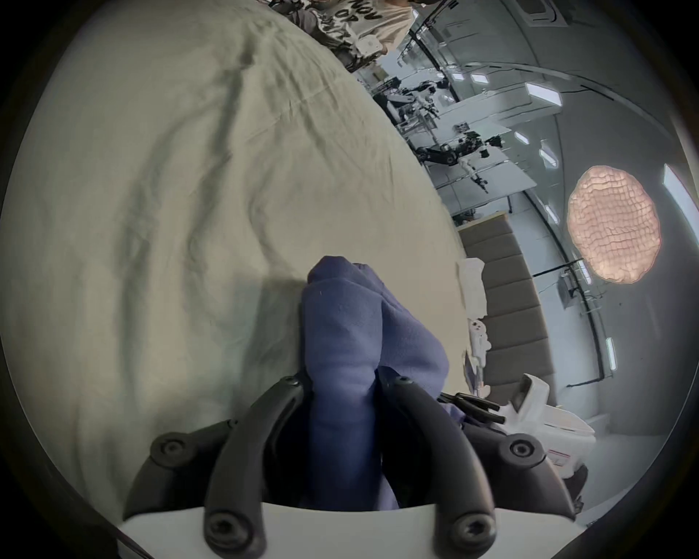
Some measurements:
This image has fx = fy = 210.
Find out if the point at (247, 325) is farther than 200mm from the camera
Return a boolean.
False
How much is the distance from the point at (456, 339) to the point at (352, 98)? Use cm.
62.6cm.
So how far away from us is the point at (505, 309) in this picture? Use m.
0.812m.
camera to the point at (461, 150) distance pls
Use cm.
206.1cm.
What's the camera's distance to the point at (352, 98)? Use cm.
37.3cm.
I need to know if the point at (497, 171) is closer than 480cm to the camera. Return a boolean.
True
